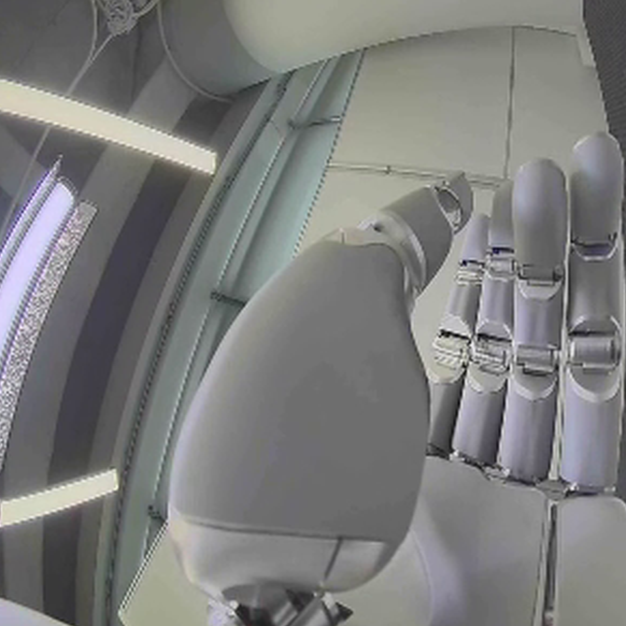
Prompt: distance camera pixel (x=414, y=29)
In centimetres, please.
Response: 90.2 centimetres

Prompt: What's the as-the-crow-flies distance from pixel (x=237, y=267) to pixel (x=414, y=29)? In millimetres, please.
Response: 1499 millimetres

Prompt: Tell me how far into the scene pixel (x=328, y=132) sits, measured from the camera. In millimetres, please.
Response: 1747 millimetres

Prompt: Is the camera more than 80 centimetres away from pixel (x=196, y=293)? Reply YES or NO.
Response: YES

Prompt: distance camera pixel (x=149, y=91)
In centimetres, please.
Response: 150.2 centimetres

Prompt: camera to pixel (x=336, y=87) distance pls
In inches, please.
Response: 71.3 inches

